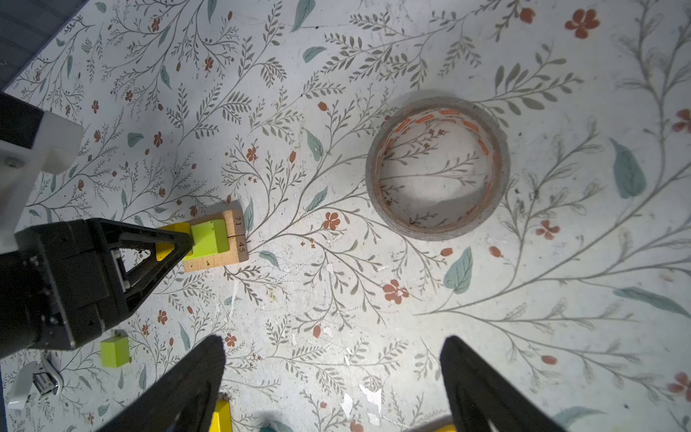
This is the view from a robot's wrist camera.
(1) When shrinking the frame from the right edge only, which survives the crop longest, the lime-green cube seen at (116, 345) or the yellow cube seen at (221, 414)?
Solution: the lime-green cube
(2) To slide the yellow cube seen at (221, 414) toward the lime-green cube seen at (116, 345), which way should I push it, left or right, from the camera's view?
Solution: left
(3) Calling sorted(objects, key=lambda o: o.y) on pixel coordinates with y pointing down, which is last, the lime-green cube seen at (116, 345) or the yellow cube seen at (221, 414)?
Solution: the yellow cube
